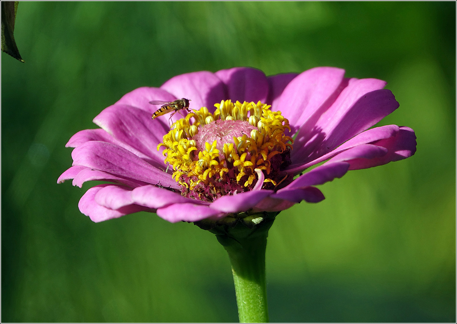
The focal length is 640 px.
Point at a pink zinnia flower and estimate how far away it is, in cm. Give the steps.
Position in the image: (246, 144)
Endpoints: (60, 177), (408, 127)
Apparent size = √((408 - 60)² + (177 - 127)²) = 352 px
Physical size ≈ 7.5 cm
Distance from the camera = focal length × physical size / apparent size = 640 × 7.5 / 352 = 13.6 cm
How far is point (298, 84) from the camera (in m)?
0.16
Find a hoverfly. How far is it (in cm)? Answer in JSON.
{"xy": [170, 106], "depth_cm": 15.2}
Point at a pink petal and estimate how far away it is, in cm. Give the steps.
Position in the image: (346, 146)
Endpoints: (286, 169), (398, 126)
Apparent size = √((398 - 286)² + (169 - 126)²) = 120 px
Physical size ≈ 2.2 cm
Distance from the camera = focal length × physical size / apparent size = 640 × 2.2 / 120 = 11.7 cm
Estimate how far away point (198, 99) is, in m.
0.16
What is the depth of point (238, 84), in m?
0.16
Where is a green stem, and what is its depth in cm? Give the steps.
Position in the image: (246, 260)
Endpoints: (240, 214), (255, 322)
Apparent size = √((255 - 240)² + (322 - 214)²) = 109 px
Physical size ≈ 2.2 cm
Distance from the camera = focal length × physical size / apparent size = 640 × 2.2 / 109 = 12.9 cm
